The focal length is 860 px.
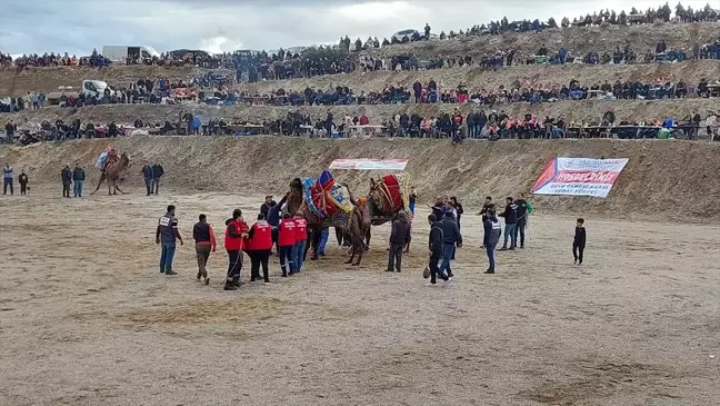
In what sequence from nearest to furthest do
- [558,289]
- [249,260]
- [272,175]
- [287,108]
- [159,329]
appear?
[159,329], [558,289], [249,260], [272,175], [287,108]

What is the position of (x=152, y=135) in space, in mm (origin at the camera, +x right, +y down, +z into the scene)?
(-12752, -4171, 52875)

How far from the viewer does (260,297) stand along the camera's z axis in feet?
57.3

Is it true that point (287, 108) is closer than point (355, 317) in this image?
No

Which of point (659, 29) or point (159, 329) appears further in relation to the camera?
point (659, 29)

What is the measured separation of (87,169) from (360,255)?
32.2m

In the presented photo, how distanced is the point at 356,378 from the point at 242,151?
37.2m

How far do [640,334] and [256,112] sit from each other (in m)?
44.6

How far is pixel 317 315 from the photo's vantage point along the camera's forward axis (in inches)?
625

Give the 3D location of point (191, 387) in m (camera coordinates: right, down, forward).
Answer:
(-2.22, 2.44, 11.35)

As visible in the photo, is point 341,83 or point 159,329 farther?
point 341,83

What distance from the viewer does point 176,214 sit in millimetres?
33500

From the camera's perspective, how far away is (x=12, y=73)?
249 feet

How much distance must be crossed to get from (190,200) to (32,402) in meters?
28.9

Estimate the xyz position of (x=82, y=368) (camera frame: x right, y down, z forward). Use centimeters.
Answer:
(-393, 235, 1219)

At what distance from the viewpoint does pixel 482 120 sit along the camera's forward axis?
138ft

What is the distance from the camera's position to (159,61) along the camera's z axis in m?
75.9

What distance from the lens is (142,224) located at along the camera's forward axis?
30359 mm

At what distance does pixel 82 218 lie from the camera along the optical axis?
32062 mm

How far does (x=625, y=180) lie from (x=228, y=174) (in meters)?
21.4

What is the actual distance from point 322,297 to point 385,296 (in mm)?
1274

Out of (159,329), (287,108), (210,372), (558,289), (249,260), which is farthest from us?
(287,108)

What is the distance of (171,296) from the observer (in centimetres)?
1748
